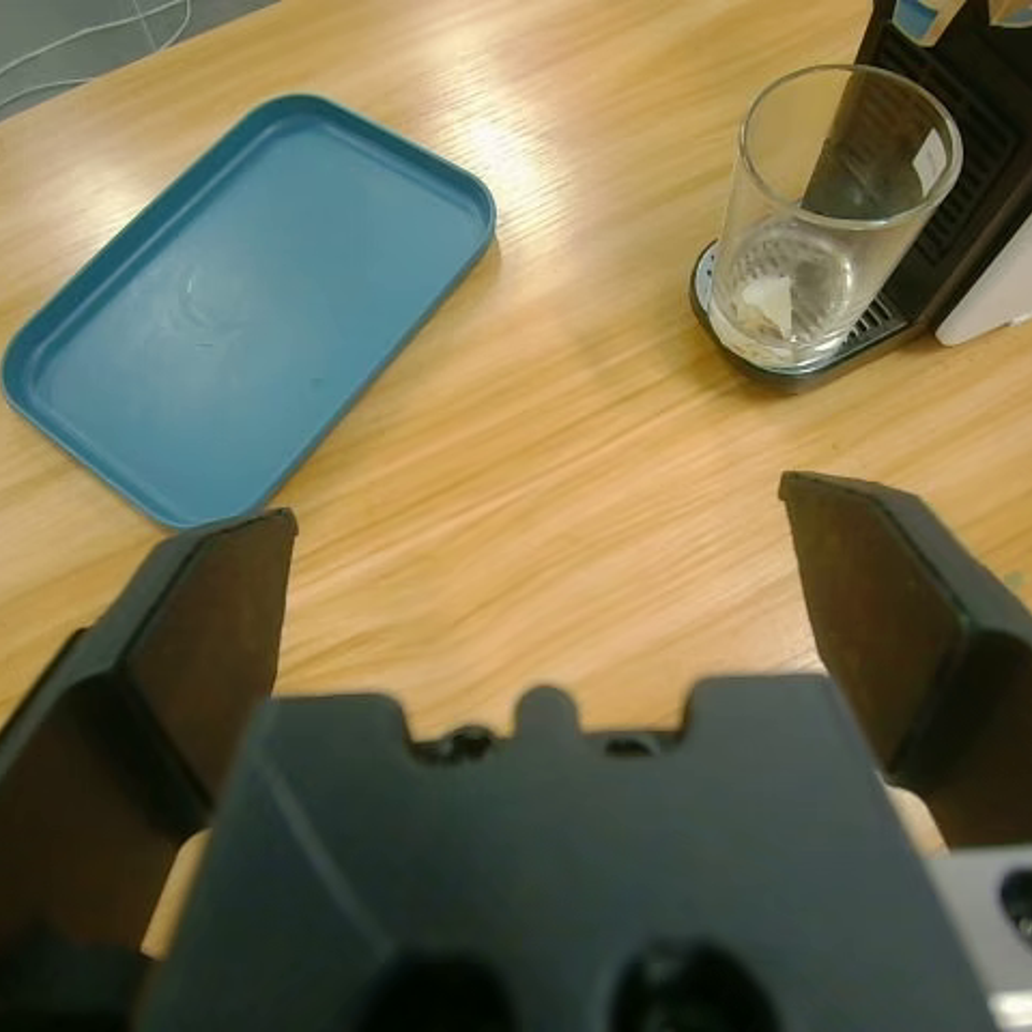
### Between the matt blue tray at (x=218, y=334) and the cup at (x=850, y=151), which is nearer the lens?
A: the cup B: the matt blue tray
A

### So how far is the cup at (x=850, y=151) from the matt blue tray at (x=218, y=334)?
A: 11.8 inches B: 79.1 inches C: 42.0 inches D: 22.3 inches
A

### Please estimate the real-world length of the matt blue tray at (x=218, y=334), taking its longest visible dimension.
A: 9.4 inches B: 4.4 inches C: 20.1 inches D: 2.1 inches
A

